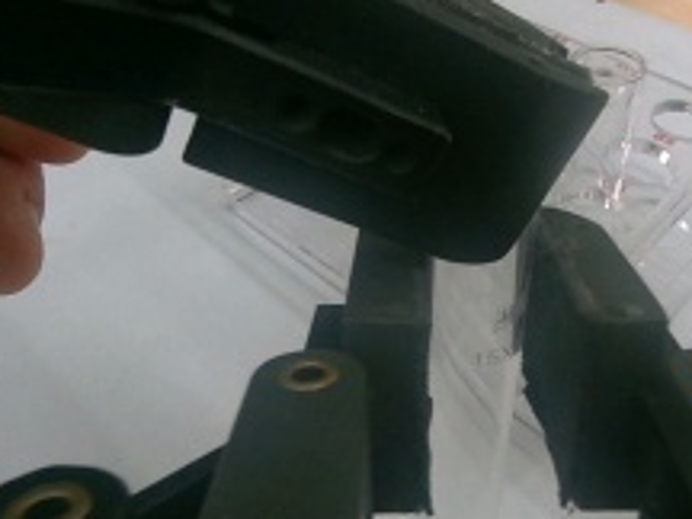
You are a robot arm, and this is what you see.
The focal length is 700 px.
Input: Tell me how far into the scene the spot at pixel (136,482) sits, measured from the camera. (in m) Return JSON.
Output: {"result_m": 0.195}
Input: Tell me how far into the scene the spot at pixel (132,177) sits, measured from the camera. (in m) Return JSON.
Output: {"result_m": 0.287}
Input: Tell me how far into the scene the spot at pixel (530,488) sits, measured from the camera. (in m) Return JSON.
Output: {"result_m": 0.183}
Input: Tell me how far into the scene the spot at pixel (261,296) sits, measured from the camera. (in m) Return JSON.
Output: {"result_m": 0.239}
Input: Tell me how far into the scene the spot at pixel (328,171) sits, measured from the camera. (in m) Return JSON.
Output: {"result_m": 0.092}
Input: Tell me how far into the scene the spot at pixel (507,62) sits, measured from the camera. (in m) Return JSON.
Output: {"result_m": 0.085}
